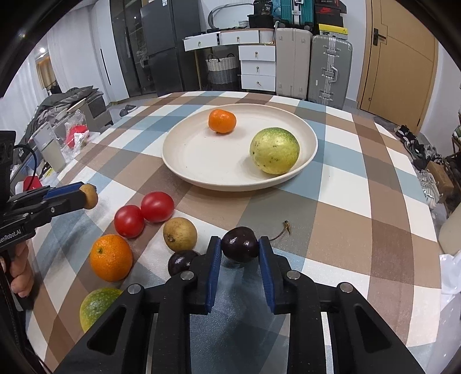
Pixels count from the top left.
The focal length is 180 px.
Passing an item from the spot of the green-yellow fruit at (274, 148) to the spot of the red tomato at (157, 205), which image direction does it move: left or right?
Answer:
left
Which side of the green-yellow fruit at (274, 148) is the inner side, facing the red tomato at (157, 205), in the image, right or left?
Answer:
left
